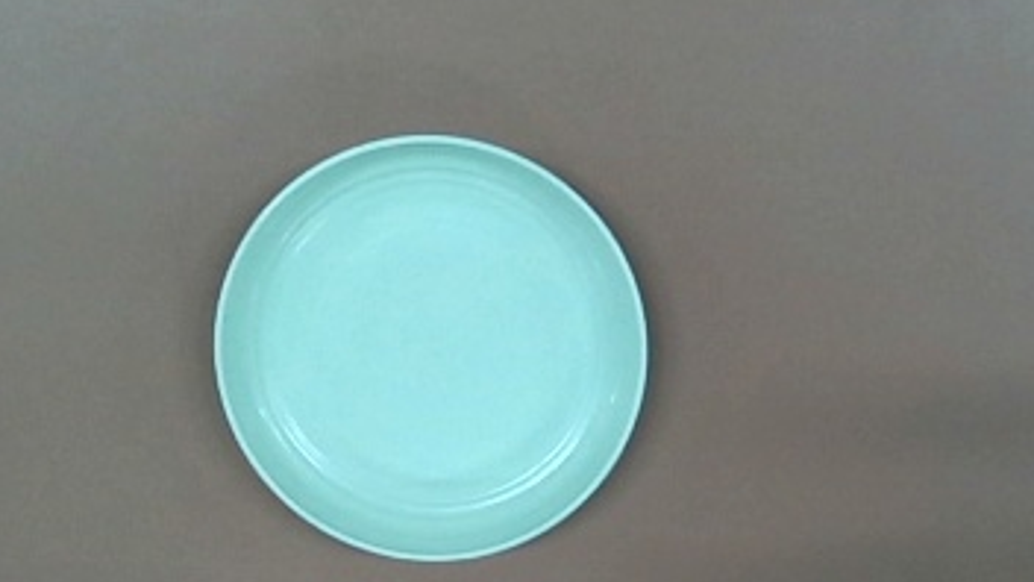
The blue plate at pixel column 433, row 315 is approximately 19.8 cm in width.
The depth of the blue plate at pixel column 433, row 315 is 53.8 cm.
